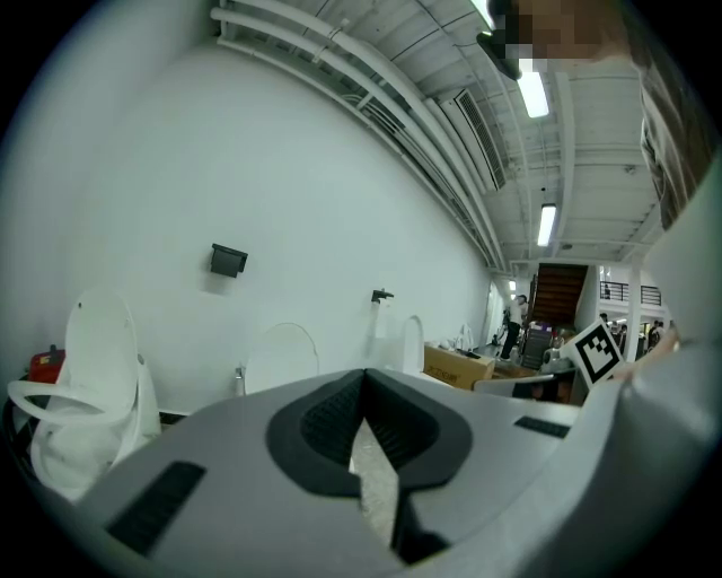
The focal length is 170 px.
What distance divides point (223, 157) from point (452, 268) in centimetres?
284.7

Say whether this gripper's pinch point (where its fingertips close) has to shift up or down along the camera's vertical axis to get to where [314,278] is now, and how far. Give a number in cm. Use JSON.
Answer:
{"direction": "up", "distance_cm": 11.4}

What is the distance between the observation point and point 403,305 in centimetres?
167.6

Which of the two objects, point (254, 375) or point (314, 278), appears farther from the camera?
point (314, 278)

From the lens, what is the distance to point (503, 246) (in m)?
3.085

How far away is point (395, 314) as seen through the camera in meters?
1.608

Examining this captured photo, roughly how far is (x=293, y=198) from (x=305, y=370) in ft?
3.227

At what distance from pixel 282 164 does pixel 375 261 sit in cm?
97.1

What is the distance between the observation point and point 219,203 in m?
0.684

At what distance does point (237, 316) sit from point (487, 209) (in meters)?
3.401

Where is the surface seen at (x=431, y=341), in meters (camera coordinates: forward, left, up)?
(2.130, -0.943, -0.722)

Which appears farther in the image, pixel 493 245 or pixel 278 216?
pixel 493 245

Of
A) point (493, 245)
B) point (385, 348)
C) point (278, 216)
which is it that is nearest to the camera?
point (278, 216)

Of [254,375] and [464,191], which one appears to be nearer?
[254,375]

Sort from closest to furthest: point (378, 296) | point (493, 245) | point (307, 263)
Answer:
point (307, 263) < point (378, 296) < point (493, 245)

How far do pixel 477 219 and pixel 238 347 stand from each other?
3147 millimetres

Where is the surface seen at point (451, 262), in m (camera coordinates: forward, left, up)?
(2.407, -1.384, 0.387)

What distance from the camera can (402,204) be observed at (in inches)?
62.09

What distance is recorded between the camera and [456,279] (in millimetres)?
2559

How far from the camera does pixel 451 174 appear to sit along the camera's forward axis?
1539 mm

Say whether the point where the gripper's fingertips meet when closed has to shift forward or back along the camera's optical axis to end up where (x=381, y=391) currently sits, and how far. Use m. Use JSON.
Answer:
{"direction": "back", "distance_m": 0.029}

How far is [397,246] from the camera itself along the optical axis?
1.564m

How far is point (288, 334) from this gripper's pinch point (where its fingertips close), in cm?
73.0

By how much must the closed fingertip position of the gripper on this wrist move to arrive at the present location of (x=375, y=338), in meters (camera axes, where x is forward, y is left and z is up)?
(1.343, -0.114, -0.389)

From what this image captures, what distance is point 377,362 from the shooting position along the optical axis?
1.496 metres

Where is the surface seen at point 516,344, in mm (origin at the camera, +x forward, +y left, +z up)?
(3177, -3767, -1392)

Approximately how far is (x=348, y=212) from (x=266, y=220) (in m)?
0.579
